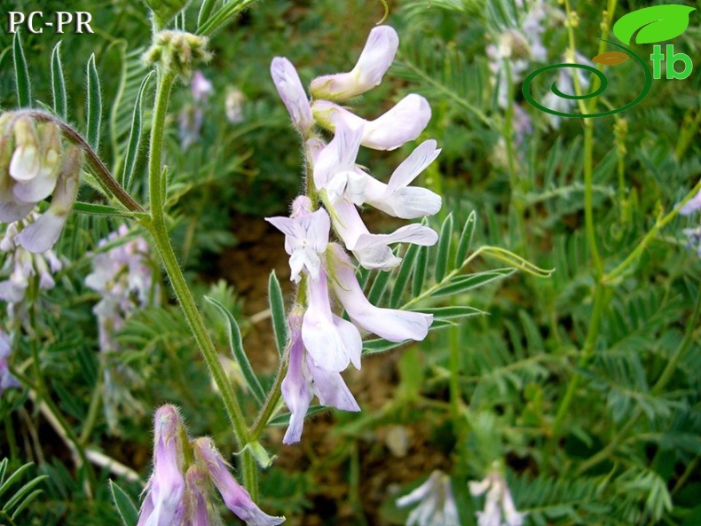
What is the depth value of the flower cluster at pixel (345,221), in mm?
About 162mm from the camera.
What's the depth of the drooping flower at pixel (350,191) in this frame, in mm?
About 160mm.
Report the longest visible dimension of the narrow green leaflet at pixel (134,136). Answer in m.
0.017m, roughly.
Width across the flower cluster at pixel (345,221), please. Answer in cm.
I'd estimate 2.0cm.
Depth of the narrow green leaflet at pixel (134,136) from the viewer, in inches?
I'd say 7.2in.
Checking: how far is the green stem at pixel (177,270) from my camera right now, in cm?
17.7cm or so.
